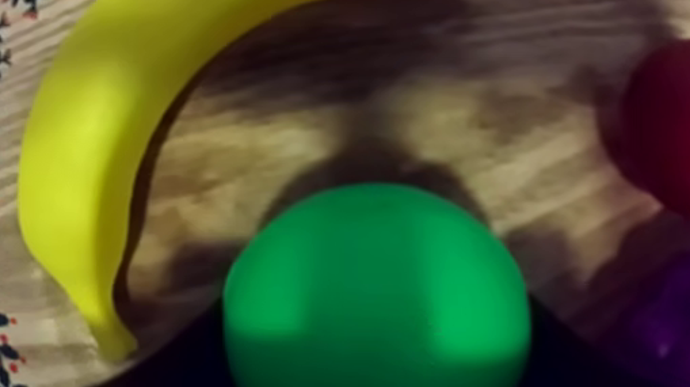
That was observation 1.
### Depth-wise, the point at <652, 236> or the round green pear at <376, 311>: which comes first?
the round green pear at <376, 311>

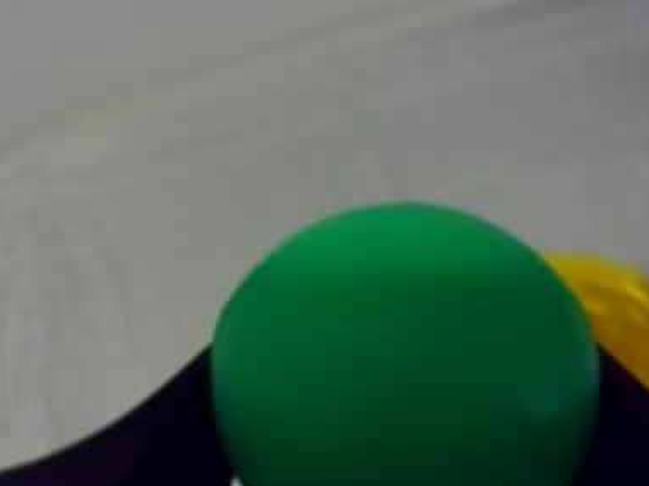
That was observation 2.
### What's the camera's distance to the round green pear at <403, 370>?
around 3.6 in

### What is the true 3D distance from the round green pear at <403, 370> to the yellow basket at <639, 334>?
around 8.8 in

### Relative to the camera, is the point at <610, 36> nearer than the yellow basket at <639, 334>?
no

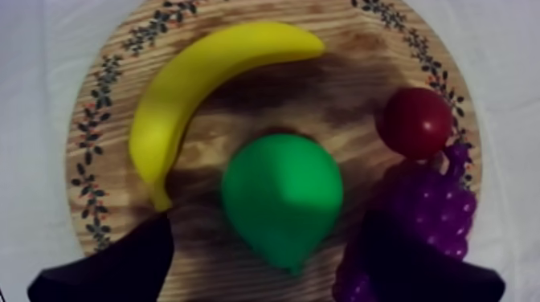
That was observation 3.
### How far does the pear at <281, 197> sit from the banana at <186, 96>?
around 3.2 in

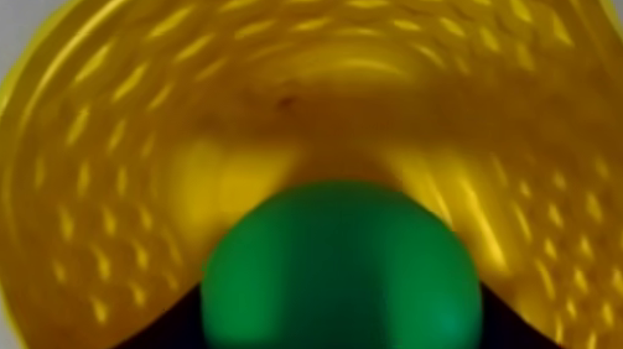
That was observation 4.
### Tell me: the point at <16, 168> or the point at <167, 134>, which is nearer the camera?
the point at <16, 168>

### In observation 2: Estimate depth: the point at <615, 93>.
around 16.6 in

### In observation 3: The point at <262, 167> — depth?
around 6.2 in

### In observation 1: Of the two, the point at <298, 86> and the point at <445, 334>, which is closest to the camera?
the point at <445, 334>

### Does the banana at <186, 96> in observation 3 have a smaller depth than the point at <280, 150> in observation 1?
no

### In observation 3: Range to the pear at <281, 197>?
around 6.1 in

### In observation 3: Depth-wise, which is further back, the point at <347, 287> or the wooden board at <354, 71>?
the wooden board at <354, 71>

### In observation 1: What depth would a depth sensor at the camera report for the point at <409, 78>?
around 5.6 in

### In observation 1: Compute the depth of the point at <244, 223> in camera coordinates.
around 5.7 in

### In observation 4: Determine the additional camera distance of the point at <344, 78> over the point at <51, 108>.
around 3.2 in

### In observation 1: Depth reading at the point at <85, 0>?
around 5.4 in

